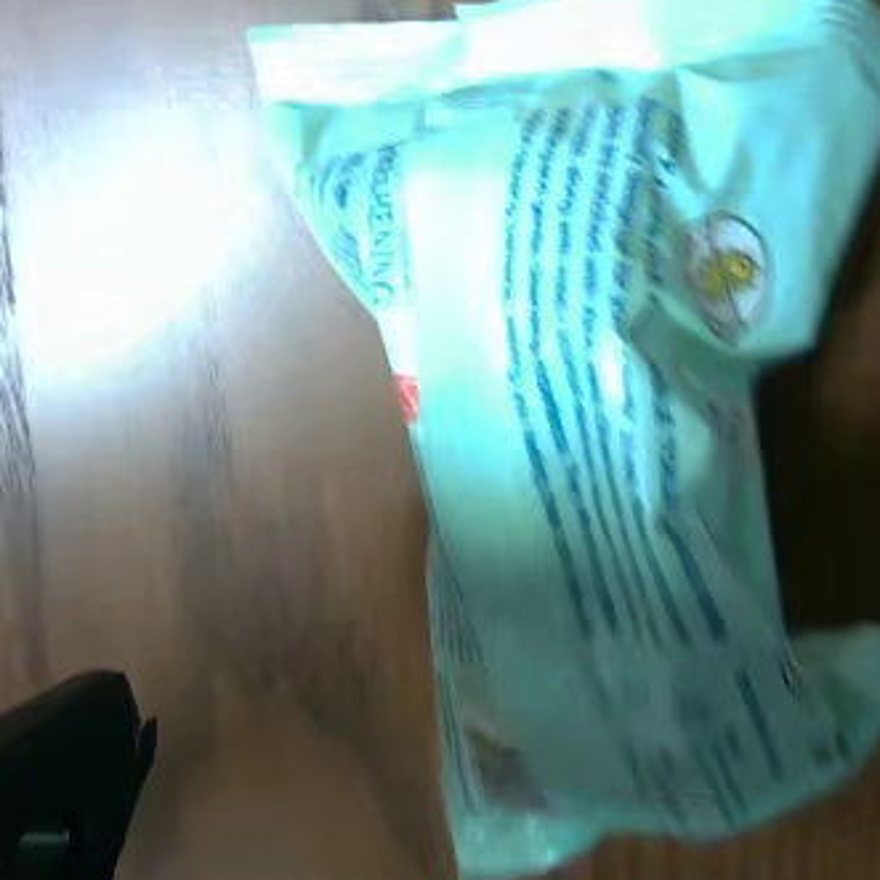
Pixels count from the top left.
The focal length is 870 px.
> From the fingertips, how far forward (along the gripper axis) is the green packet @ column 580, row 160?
1.5 cm.
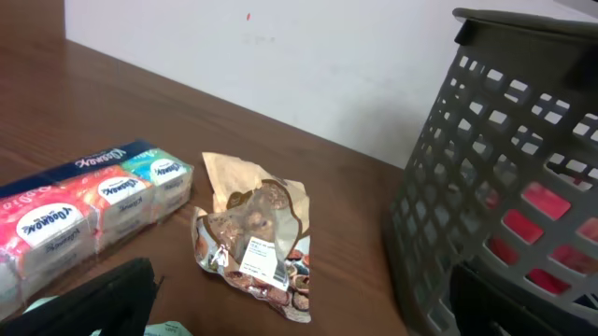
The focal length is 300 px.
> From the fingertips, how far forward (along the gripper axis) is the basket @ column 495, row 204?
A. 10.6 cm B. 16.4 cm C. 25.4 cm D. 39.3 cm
A. 10.6 cm
